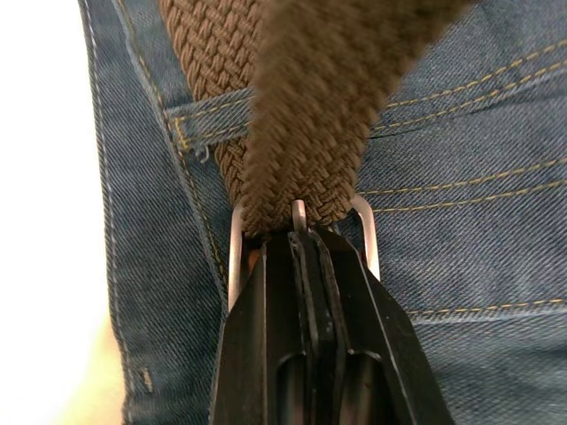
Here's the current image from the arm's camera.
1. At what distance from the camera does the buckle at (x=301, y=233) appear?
roughly 0.078m
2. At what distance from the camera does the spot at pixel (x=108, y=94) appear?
roughly 0.111m
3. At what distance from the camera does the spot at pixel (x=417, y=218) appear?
roughly 0.097m
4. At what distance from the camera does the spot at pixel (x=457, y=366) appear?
roughly 0.090m
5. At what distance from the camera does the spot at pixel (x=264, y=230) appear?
roughly 0.087m
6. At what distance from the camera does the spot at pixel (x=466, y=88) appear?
roughly 0.100m
